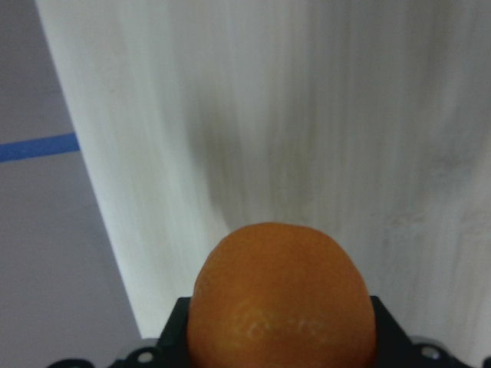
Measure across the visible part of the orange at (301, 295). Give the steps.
Actual size ≈ 6.3 cm
Edges: (192, 295), (368, 295)
Size in the image = 368 - 192 = 176 px
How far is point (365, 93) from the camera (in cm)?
15.9
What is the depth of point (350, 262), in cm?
14.0
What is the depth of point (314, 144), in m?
0.17
